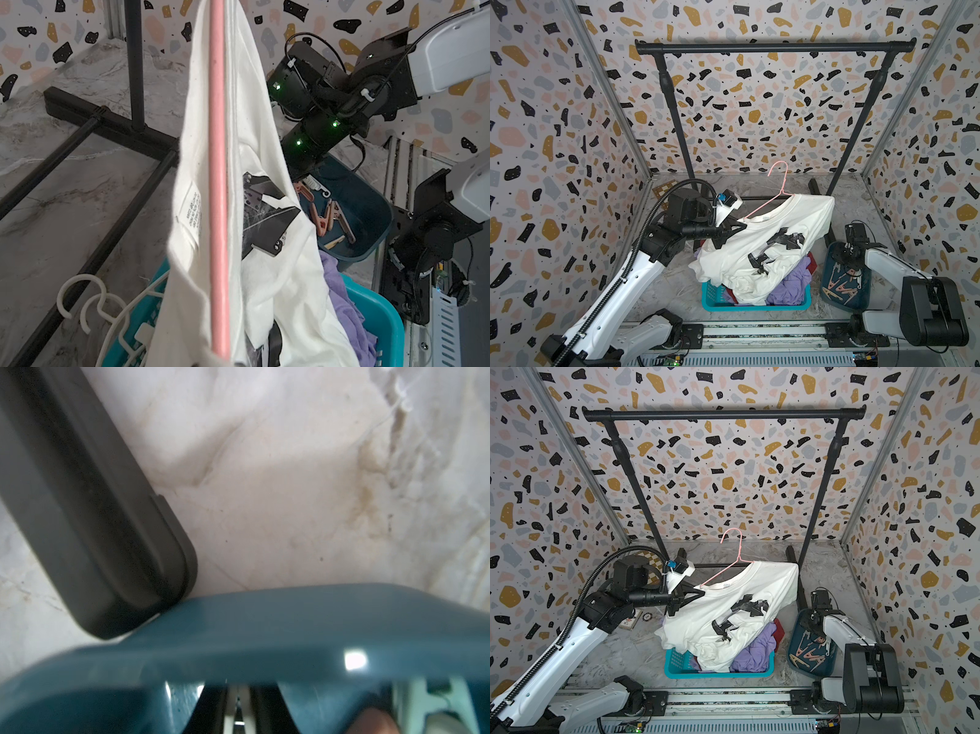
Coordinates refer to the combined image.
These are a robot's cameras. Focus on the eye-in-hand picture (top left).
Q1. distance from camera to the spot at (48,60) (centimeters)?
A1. Approximately 69.0 centimeters.

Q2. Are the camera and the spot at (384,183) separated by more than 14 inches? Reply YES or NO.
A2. YES.

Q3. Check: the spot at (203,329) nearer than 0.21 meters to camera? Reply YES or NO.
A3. YES.

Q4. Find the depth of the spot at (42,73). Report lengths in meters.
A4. Approximately 0.679 meters.

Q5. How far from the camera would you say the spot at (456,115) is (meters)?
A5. Approximately 0.708 meters.

